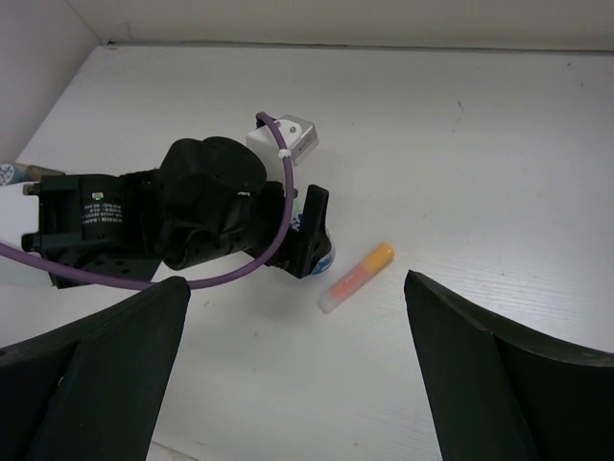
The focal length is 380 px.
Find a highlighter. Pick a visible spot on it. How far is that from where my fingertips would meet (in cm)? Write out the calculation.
Where the fingertips would meet: at (295, 282), depth: about 14.9 cm
Highlighter: at (382, 254), depth: about 49.6 cm
Forward = object depth - fingertip depth = 49.6 - 14.9 = 34.7 cm
Right of the fingertips: about 10.1 cm
Down from the fingertips: about 0.9 cm
Total distance = sqrt(forward^2 + right^2 + down^2) = sqrt(34.7^2 + 10.1^2 + 0.9^2) = 36.2 cm
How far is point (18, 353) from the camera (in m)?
0.075
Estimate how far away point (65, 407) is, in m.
0.075
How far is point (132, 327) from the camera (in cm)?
10.3
